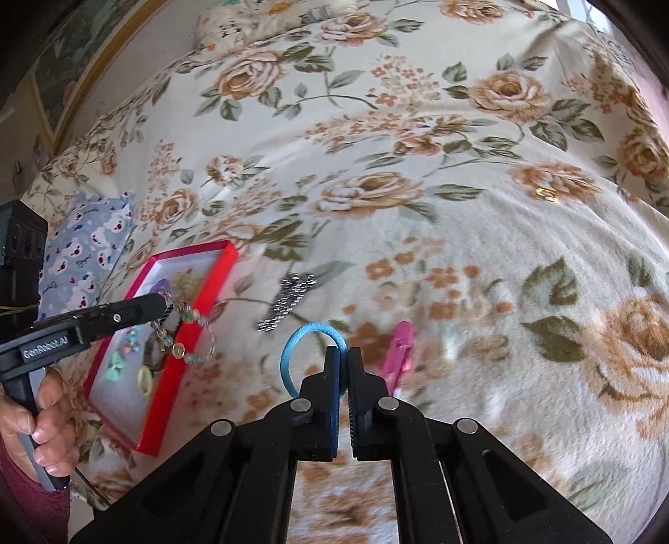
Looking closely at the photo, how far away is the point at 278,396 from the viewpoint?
171mm

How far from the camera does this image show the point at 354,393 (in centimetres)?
8.5

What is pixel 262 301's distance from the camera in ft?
0.843

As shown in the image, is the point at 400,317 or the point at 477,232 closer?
the point at 400,317

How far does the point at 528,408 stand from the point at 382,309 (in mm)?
132

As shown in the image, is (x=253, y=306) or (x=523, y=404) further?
(x=253, y=306)

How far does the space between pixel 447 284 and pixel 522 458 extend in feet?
0.463

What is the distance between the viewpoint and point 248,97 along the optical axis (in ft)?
1.416

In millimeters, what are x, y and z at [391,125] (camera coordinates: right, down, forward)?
(102, -318, 427)

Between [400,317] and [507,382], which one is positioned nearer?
[507,382]

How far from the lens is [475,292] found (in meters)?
0.178

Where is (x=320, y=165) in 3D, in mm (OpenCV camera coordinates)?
(-35, -218, 426)

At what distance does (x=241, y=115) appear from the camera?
454mm

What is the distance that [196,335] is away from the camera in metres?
0.248

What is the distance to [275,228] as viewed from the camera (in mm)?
352

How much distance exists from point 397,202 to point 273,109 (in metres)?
0.390

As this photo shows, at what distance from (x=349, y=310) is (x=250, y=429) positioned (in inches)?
5.90
